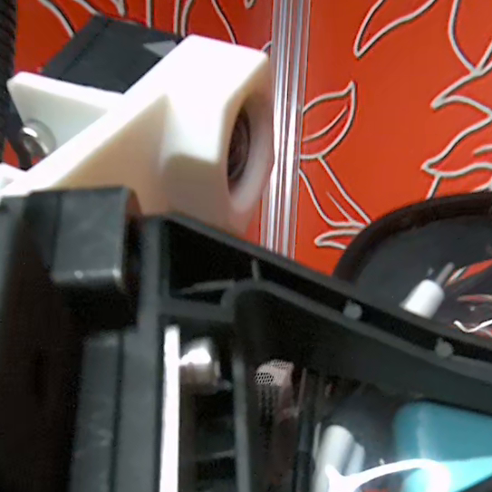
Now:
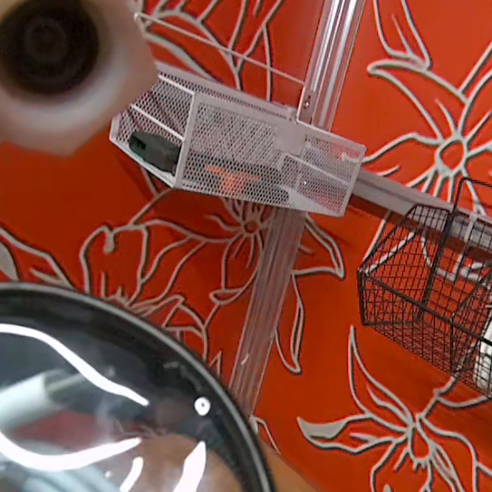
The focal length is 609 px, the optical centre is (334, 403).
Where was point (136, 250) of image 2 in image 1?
hidden
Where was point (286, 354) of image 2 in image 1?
out of view
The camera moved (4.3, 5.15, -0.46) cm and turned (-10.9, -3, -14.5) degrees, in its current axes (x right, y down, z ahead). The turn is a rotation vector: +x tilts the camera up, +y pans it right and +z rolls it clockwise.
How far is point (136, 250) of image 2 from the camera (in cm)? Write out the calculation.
Match in image 1: hidden, so can't triangulate
Estimated depth ≈ 76.3 cm
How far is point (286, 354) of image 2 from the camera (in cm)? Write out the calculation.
Match in image 1: out of view, so can't triangulate
Estimated depth ≈ 94.9 cm
